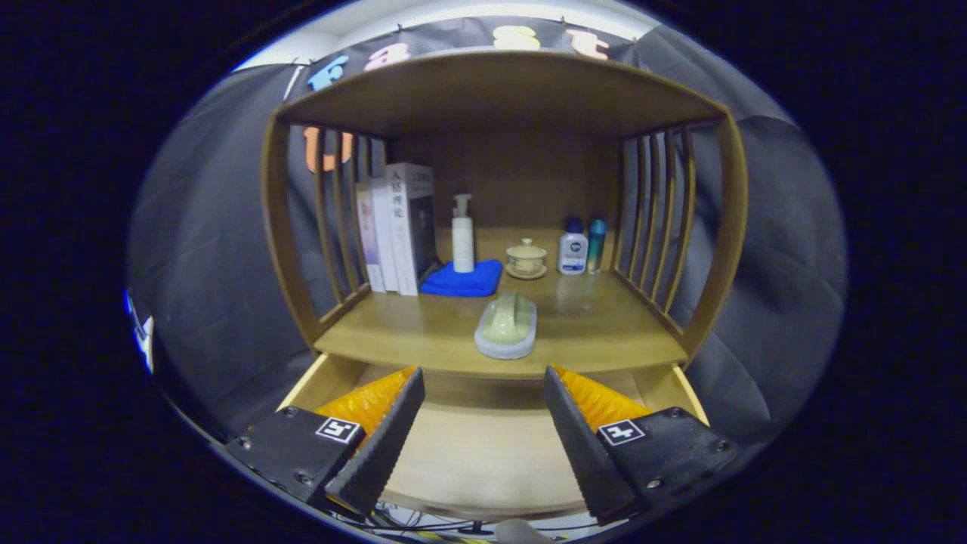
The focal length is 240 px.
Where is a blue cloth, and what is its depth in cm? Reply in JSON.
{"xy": [451, 284], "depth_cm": 44.1}
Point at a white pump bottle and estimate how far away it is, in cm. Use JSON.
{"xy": [461, 221], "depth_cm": 48.5}
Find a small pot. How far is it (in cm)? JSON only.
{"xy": [525, 254], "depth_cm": 47.7}
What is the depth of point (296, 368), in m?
0.829
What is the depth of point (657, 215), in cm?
33.1
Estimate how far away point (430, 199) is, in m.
0.482
